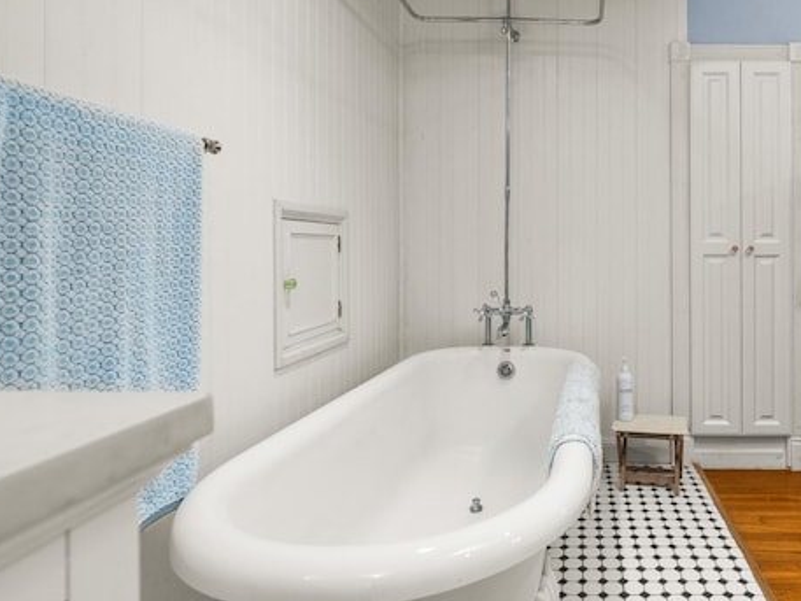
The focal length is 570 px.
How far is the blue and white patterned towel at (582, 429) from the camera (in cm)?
144.1
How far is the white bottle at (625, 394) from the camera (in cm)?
235.0
